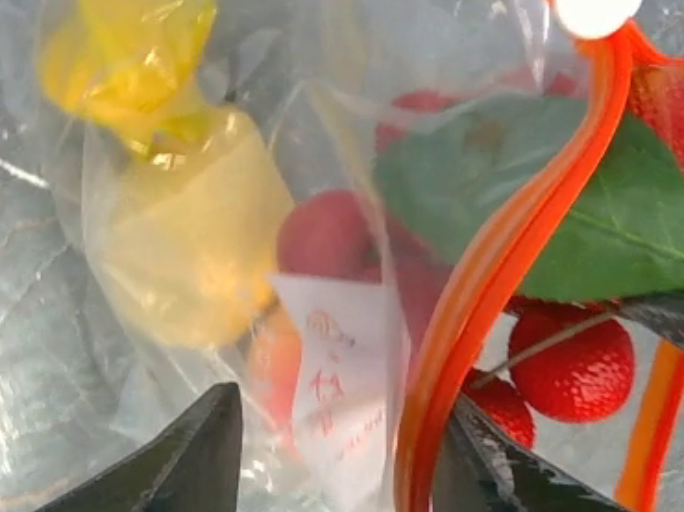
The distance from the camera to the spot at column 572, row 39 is 16cm.
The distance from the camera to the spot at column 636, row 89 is 17cm.
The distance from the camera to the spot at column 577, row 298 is 16cm.
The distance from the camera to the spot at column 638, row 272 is 15cm.
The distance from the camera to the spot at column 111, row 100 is 24cm.
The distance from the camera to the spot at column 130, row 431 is 32cm.
